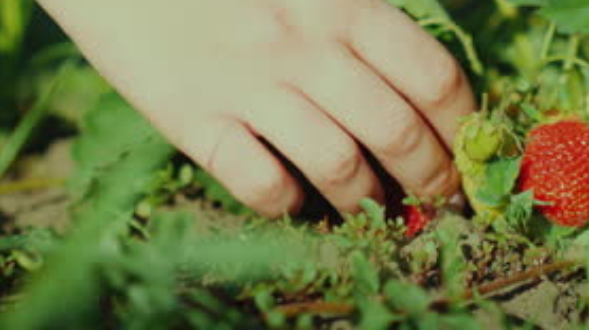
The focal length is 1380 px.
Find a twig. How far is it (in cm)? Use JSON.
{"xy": [439, 301], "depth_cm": 39.2}
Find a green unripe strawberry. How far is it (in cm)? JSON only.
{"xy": [477, 157], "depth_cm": 43.3}
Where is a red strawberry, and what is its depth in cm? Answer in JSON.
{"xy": [564, 172], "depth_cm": 43.1}
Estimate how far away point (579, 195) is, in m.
0.435
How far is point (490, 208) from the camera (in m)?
0.441
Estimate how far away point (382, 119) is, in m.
0.438
